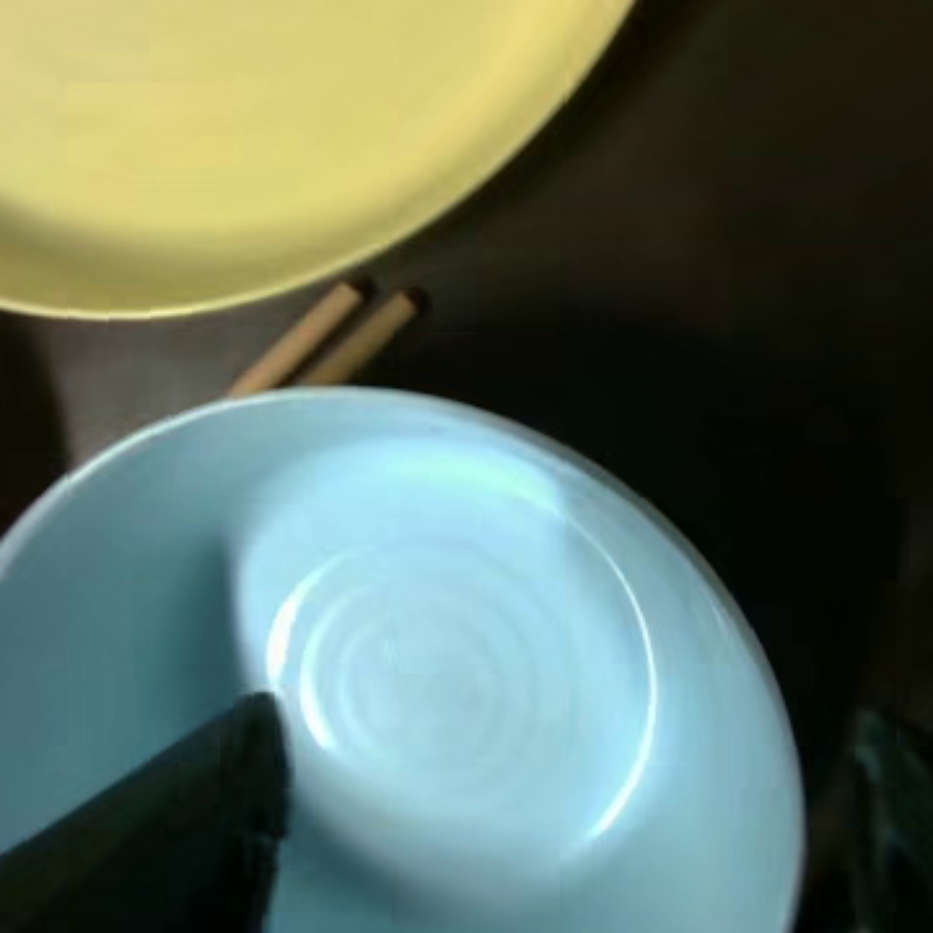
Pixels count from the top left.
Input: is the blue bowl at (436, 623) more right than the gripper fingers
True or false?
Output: False.
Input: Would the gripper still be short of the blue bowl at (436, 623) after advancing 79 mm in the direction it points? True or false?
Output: False.
